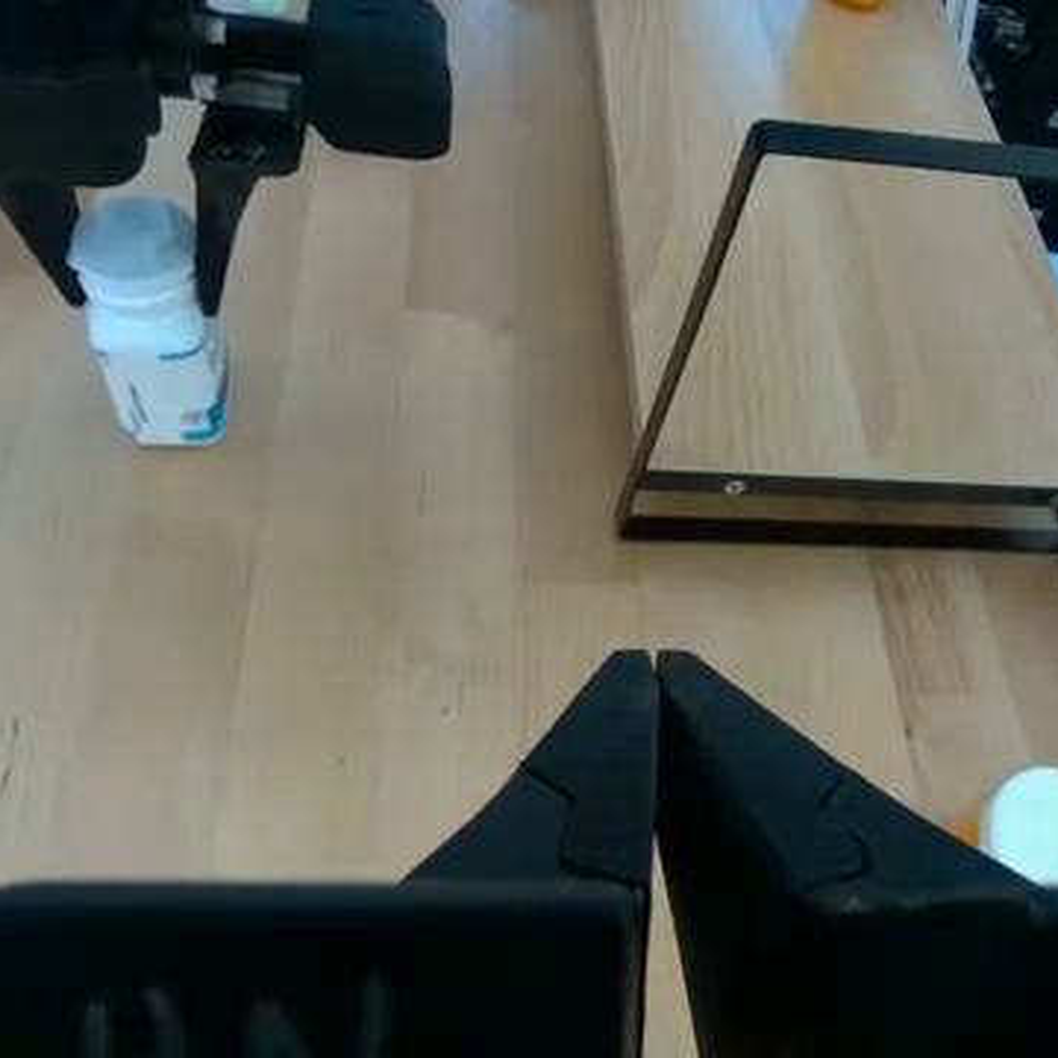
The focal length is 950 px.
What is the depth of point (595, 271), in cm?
44.3
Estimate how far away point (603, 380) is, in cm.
41.1
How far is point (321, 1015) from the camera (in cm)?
3.5
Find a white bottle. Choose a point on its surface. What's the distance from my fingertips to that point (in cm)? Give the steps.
Where the fingertips would meet: at (652, 705), depth ≈ 11.0 cm
White bottle: at (160, 342), depth ≈ 31.0 cm
Forward = object depth - fingertip depth = 31.0 - 11.0 = 20.0 cm
Right of the fingertips ≈ -14.2 cm
Down from the fingertips ≈ -8.3 cm
Straight-line distance = sqrt(forward^2 + right^2 + down^2) = sqrt(20.0^2 + (-14.2)^2 + (-8.3)^2) = 25.9 cm
